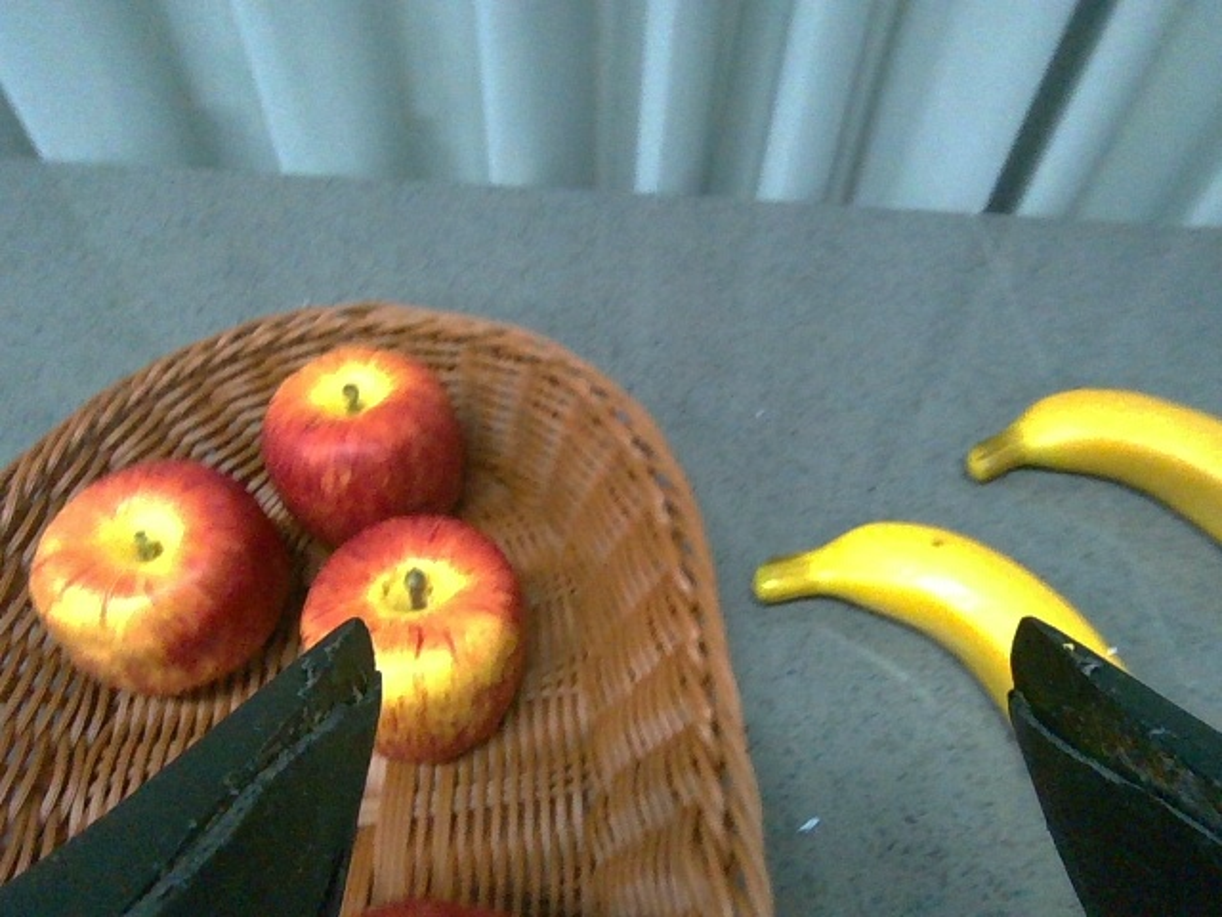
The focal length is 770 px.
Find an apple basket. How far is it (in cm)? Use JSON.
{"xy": [608, 801], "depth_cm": 23.7}
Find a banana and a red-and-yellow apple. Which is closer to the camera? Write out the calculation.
Banana: pixel (944, 583), depth ≈ 28.0 cm
Red-and-yellow apple: pixel (363, 434), depth ≈ 25.0 cm
Compare the depths: 25.0 < 28.0
Closer to the camera: red-and-yellow apple
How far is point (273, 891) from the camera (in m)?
0.073
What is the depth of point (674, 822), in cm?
20.4
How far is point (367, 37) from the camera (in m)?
0.460
